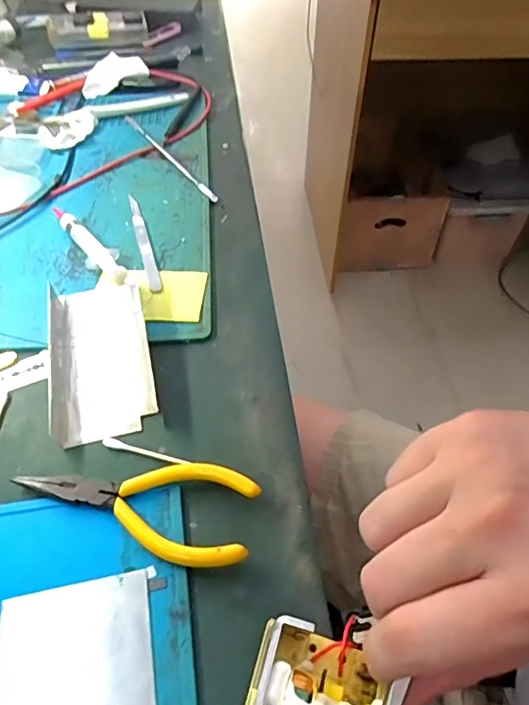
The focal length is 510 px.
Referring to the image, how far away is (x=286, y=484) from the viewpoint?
0.919 feet

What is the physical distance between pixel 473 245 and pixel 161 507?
146.8cm

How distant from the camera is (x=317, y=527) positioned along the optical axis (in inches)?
21.59

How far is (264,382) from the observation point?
32.3 centimetres

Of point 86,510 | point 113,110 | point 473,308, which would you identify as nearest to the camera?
point 86,510

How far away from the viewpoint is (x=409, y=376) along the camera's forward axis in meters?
1.302

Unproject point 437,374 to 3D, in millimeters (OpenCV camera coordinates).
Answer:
(442, 57, 1301)

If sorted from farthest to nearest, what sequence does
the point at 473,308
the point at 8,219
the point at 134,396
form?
the point at 473,308
the point at 8,219
the point at 134,396

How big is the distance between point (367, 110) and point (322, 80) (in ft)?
0.498

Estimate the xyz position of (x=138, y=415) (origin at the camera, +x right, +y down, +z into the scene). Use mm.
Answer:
(-76, 38, 308)

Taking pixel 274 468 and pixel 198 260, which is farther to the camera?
pixel 198 260

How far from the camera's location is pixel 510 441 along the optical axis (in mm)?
177

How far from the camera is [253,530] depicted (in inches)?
10.46

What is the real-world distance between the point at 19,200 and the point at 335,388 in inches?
36.70

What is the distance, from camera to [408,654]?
0.525 ft

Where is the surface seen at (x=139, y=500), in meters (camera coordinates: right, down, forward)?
(-0.067, 0.079, 0.271)

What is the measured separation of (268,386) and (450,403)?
103.4 cm

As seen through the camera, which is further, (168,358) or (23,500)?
(168,358)

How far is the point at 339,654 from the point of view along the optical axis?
0.221 metres

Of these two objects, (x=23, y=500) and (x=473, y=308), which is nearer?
(x=23, y=500)

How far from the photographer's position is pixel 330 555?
538 mm

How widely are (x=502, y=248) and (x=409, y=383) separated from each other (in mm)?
563

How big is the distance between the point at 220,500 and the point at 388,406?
3.374 feet
